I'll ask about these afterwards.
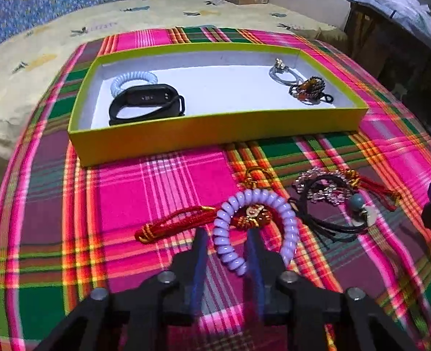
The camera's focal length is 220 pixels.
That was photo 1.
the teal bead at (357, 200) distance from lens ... 13.9 cm.
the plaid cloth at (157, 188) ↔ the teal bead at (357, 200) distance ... 14.3 cm.
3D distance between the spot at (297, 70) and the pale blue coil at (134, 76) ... 23.1 cm.
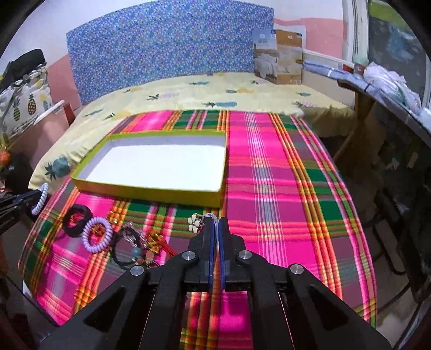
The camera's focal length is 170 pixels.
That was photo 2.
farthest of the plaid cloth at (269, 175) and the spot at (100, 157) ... The spot at (100, 157).
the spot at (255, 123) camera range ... 40.0 cm.
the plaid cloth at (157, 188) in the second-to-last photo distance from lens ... 14.7 cm.
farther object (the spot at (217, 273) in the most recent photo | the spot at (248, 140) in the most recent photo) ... The spot at (248, 140) in the most recent photo.
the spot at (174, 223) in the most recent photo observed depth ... 20.4 cm.
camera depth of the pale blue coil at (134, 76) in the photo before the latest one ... 23.0 cm.
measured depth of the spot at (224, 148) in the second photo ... 31.3 cm.
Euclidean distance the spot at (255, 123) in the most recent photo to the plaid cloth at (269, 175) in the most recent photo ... 19.6 cm.
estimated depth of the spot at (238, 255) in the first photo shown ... 12.2 cm.
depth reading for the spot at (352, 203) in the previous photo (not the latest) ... 14.2 cm.
